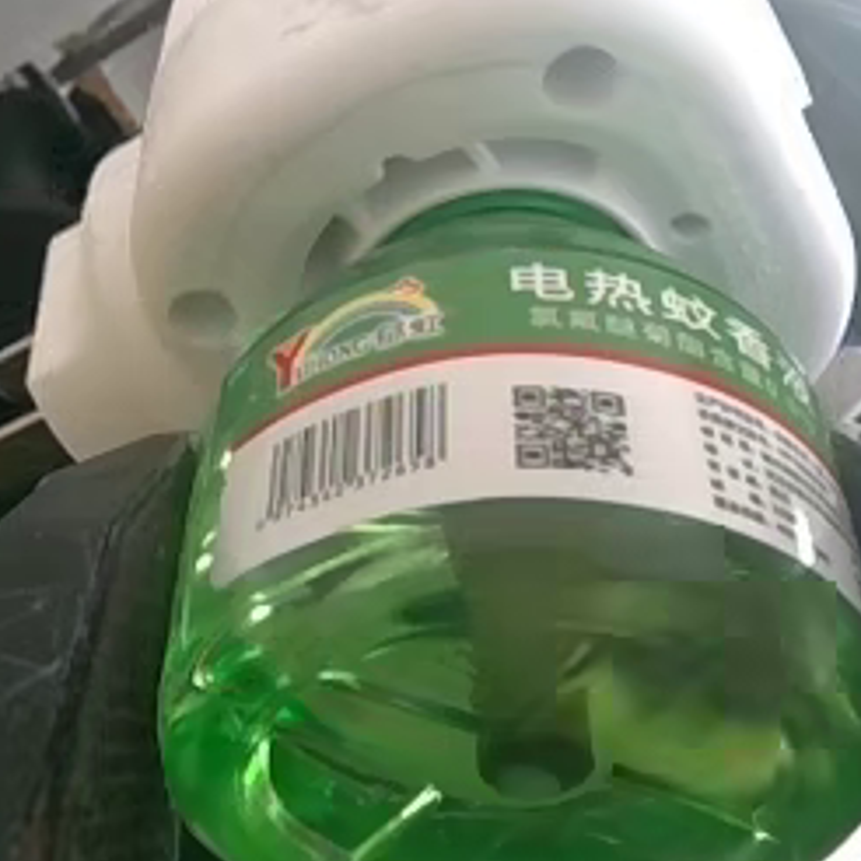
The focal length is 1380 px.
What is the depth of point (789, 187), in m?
0.105
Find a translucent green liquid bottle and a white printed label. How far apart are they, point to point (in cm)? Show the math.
Translucent green liquid bottle: at (523, 670), depth ≈ 7.4 cm
White printed label: at (463, 428), depth ≈ 7.2 cm
Offset in the image plane ≈ 1.3 cm
Depth offset = 7.4 - 7.2 = 0.2 cm
Total distance = √(offset in the image plane² + depth offset²) = √(1.3² + 0.2²) = 1.3 cm
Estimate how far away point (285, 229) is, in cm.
10.5
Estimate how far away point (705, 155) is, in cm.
10.1
